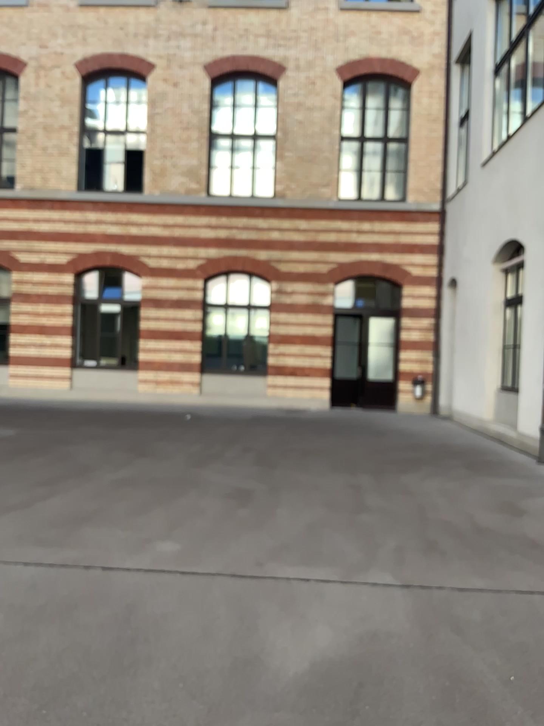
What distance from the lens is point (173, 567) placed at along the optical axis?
12.1 feet

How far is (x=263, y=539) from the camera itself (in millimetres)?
4328

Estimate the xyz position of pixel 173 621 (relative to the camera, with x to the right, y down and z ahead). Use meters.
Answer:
(-0.49, 1.27, 2.99)

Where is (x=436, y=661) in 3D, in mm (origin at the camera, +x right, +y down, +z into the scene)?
(725, 1331, 2727)

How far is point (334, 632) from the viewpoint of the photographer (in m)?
2.96

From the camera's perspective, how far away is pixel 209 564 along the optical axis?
3781mm

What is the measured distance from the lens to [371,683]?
8.32 feet

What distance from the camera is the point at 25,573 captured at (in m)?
3.50

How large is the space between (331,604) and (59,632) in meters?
1.38

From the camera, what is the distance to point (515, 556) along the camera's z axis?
4188mm

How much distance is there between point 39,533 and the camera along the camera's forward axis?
13.5 feet

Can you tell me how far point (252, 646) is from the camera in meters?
2.79

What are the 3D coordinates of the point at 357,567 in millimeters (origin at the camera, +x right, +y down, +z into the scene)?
(526, 1294, 3855)

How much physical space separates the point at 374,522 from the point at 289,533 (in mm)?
754
